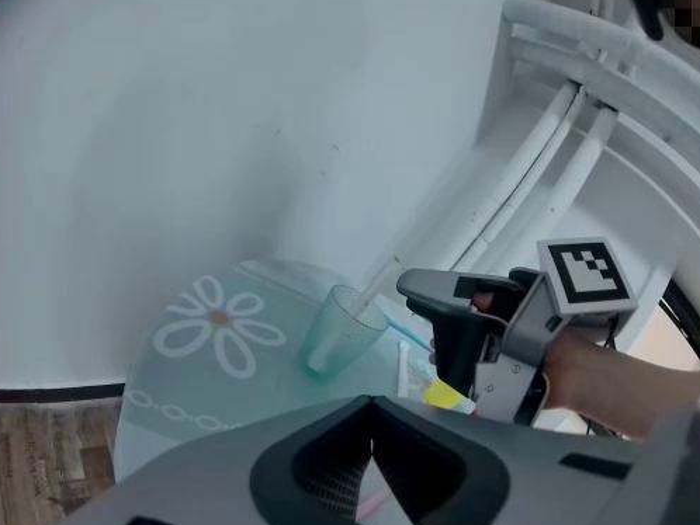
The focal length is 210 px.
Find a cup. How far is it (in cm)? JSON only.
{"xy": [340, 334], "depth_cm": 20.9}
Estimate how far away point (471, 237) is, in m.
0.703
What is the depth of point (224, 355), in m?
0.184
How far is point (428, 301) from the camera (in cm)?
18.5
